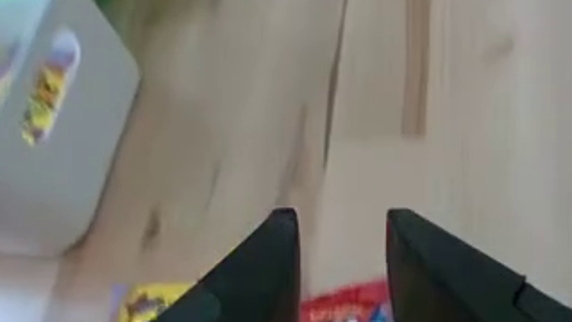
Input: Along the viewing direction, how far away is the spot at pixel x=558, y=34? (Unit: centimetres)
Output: About 25 cm from the camera.
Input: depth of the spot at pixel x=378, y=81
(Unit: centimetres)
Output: The depth is 27 cm.
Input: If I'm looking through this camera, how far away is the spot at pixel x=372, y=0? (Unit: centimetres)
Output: The depth is 29 cm.
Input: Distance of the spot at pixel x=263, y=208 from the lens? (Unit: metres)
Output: 0.26 m.
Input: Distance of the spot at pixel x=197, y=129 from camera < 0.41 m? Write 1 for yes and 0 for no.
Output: 1
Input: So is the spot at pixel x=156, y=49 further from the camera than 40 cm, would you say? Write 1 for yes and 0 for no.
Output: 0
